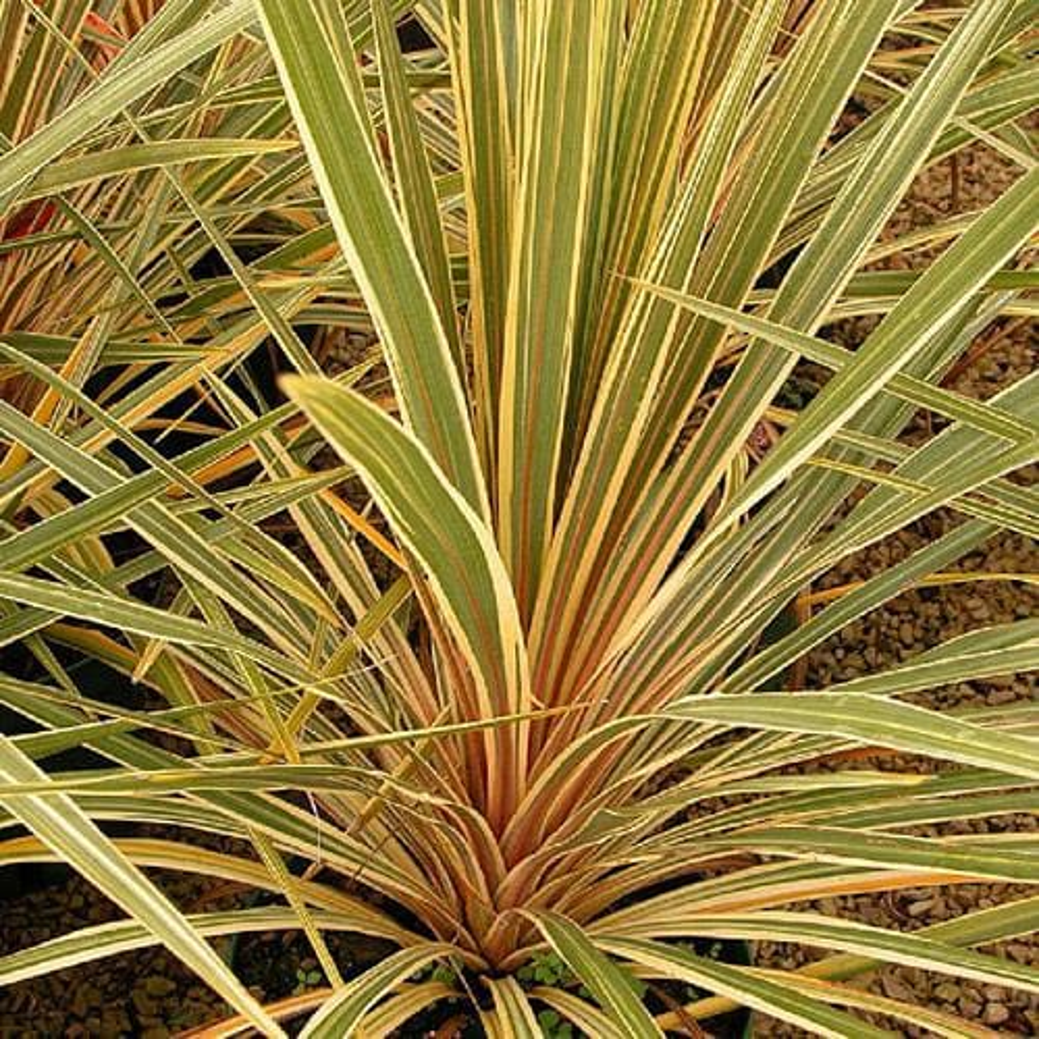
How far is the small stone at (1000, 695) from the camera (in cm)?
205.3
